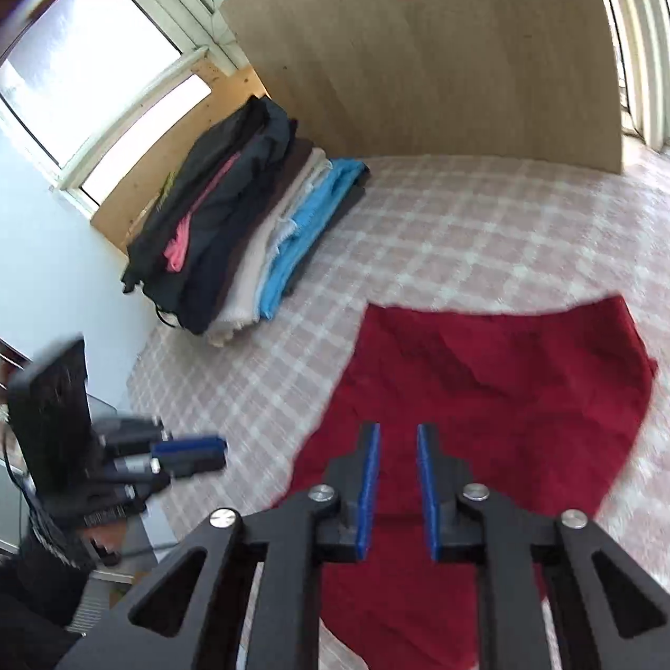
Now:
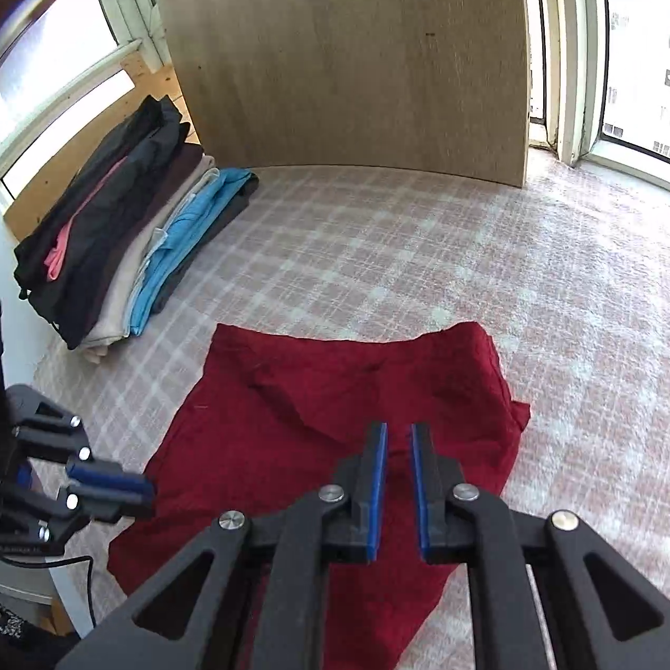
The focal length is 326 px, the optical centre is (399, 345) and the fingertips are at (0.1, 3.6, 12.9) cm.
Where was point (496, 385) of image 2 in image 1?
[637, 345]
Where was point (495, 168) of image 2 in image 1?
[596, 156]
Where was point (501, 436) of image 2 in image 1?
[642, 385]
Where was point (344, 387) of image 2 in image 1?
[510, 352]
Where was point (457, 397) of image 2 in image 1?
[608, 355]
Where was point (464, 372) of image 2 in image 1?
[612, 336]
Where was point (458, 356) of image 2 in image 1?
[606, 323]
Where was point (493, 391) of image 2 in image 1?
[636, 350]
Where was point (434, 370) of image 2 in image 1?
[587, 334]
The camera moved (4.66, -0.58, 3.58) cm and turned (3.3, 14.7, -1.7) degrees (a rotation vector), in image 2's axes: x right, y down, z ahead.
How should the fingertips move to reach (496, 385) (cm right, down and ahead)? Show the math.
Same point in image 1: (637, 345)
Lens distortion: too large to triangulate
Estimated depth ~ 13.9 cm
Right of the camera ~ 4.3 cm
Down from the camera ~ 1.8 cm
From the fingertips = (right, down, depth) - fingertips = (4.3, 1.8, 13.9) - (0.1, 3.6, 12.9) = (4.2, -1.8, 1.0) cm
Between the fingers? maybe
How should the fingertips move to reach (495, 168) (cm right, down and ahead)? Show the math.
Same point in image 1: (596, 156)
Lens distortion: too large to triangulate
Estimated depth ~ 26.2 cm
Right of the camera ~ 9.0 cm
Down from the camera ~ -16.5 cm
From the fingertips = (right, down, depth) - fingertips = (9.0, -16.5, 26.2) - (0.1, 3.6, 12.9) = (8.9, -20.1, 13.3) cm
Between the fingers? no
